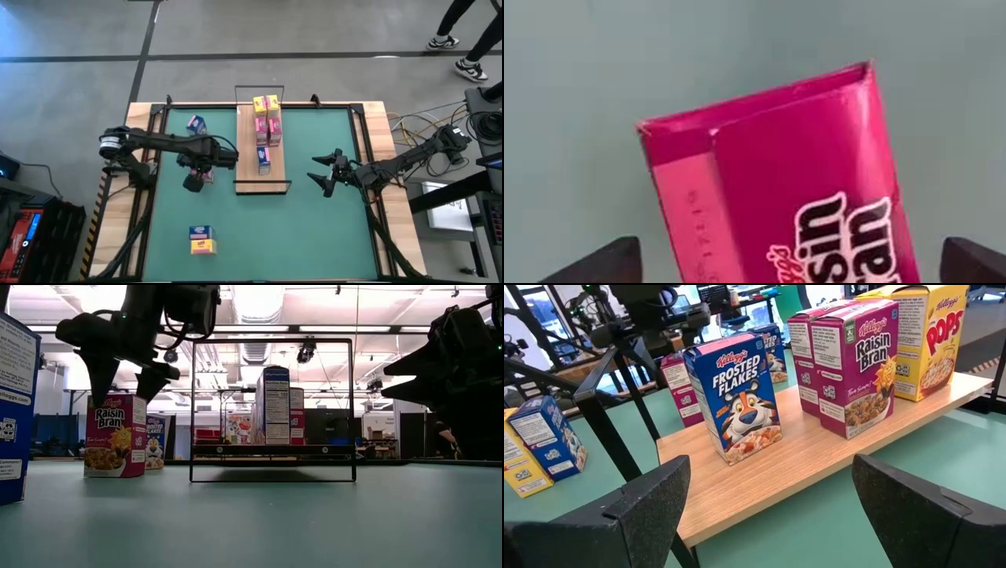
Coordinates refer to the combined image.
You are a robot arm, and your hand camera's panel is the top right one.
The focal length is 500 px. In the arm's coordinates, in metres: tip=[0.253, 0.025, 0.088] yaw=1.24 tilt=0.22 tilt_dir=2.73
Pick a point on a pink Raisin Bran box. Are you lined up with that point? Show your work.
Pink Raisin Bran box: at (797, 276)
Where the gripper would land: (793, 257)
Error right in the image ~ -0.003 m
Error up in the image ~ 0.004 m
Image right, in the arm's axes = (cos(yaw), sin(yaw)) = (cos(1.24), sin(1.24)) = (0.325, 0.946)
Image up, in the arm's axes = (-sin(yaw), cos(yaw)) = (-0.946, 0.325)
Move = error right * image right + error up * image up = -0.003 * (0.325, 0.946) + 0.004 * (-0.946, 0.325) = (-0.005, -0.002) m
New position = tip + move = (0.253, 0.025) + (-0.005, -0.002) = (0.248, 0.023) m
Length of the move = sqrt((-0.005)**2 + (-0.002)**2) = 0.005 m
Lined up (within 0.02 m)? 0.005 < 0.02, so yes
